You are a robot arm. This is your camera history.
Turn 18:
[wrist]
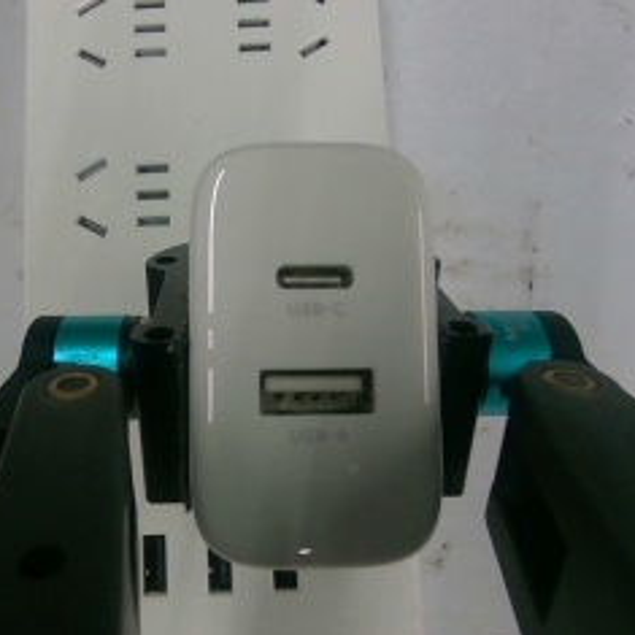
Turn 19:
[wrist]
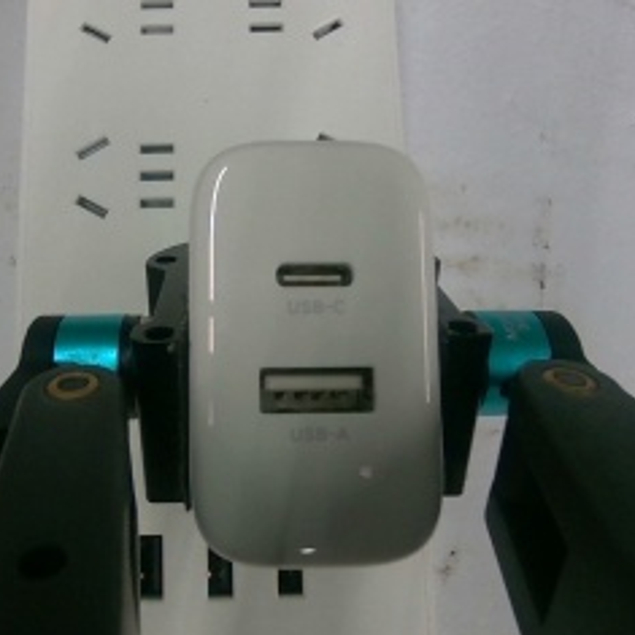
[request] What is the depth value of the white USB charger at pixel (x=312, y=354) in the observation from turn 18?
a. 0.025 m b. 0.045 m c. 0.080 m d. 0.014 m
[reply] c.
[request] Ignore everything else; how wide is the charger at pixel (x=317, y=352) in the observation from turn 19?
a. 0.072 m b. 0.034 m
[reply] b.
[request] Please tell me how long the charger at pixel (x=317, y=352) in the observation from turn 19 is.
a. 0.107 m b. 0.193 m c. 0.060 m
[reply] c.
